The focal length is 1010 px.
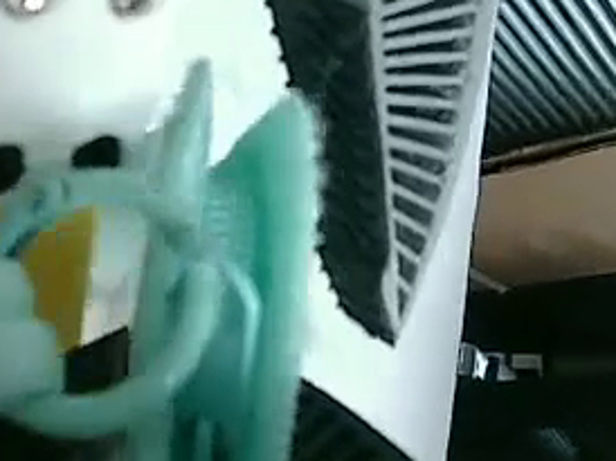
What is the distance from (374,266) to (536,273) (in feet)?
4.378

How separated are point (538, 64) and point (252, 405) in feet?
3.556

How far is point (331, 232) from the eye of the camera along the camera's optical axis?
16.8 centimetres

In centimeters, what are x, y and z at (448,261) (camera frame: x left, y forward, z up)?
(-7.8, 57.7, -1.7)

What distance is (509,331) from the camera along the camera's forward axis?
167.8cm

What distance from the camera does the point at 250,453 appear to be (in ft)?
0.363

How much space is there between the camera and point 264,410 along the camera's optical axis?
4.39 inches

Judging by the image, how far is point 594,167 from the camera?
113.6cm

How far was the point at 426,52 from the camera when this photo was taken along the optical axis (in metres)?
0.147

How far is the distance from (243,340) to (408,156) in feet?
0.163

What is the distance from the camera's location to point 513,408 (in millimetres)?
739

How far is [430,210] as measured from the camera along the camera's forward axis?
15.7 centimetres

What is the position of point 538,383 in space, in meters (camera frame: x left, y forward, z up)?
(-0.162, 0.738, -0.108)

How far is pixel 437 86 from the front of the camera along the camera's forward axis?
149mm

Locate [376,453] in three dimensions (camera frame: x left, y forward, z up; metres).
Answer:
(-0.007, 0.110, -0.024)
